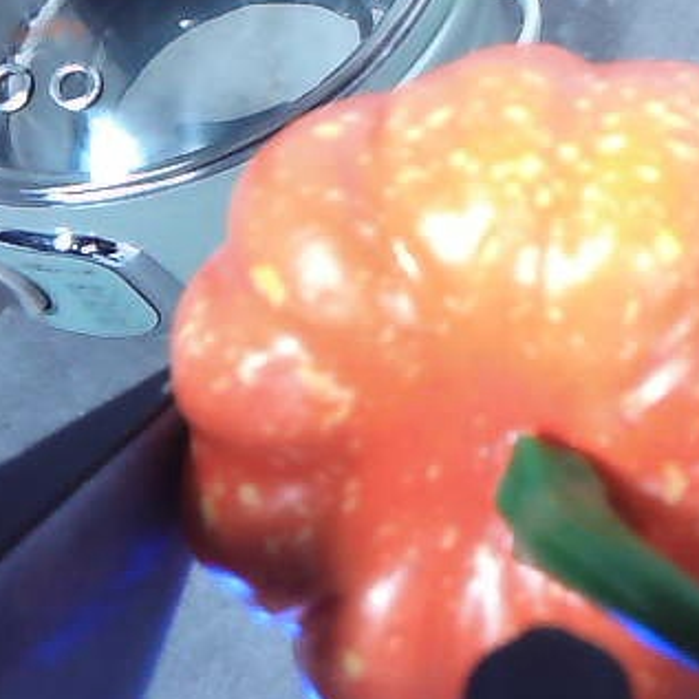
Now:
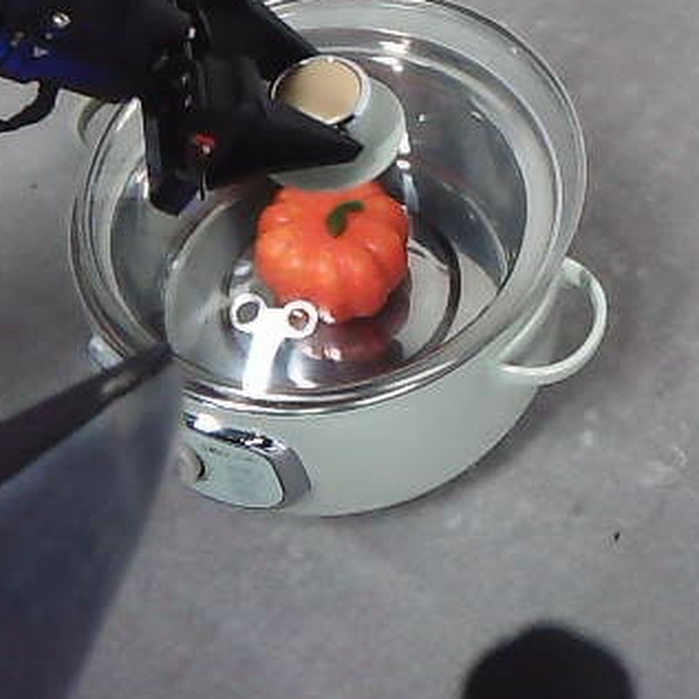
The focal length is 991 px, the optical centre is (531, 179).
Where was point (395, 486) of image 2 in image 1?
hidden
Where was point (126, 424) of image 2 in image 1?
on the gripper
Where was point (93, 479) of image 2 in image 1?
on the gripper
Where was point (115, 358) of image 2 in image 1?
out of view
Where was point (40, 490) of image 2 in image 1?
on the gripper
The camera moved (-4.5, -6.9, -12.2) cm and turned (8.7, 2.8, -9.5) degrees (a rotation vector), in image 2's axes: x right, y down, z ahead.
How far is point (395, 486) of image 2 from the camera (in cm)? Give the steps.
Same point in image 1: hidden, so can't triangulate
Estimated depth ≈ 48.5 cm
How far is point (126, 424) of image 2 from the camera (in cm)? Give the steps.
Same point in image 1: it moves with the camera, so can't triangulate
Estimated depth ≈ 11.0 cm
